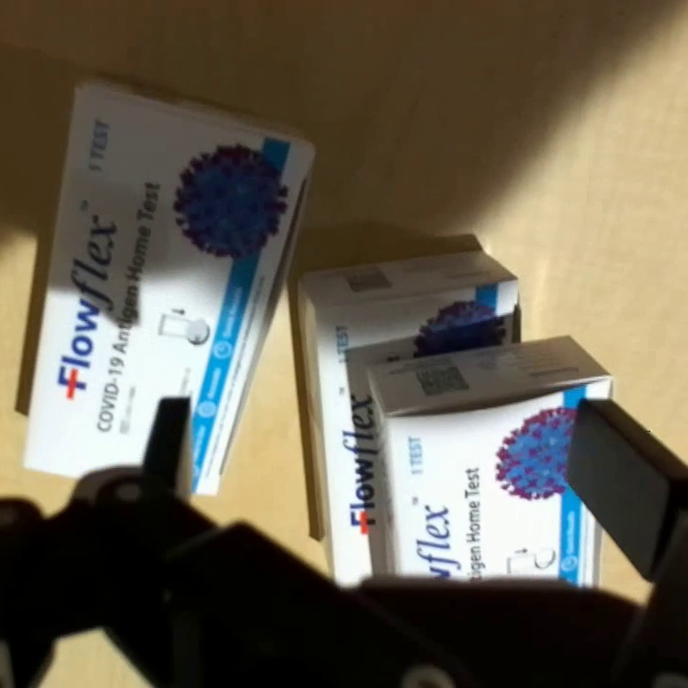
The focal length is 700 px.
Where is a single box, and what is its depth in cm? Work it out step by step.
Position in the image: (167, 281)
Edge pixels: (45, 273), (274, 312)
Span in pixels = √((274 − 45)² + (312 − 273)²) = 232 px
Actual span ≈ 6.8 cm
Distance from the camera = focal length × actual span / span in pixels = 700 × 6.8 / 232 = 20.5 cm
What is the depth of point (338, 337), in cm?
22.0
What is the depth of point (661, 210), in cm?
24.3
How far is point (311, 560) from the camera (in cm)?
29.6
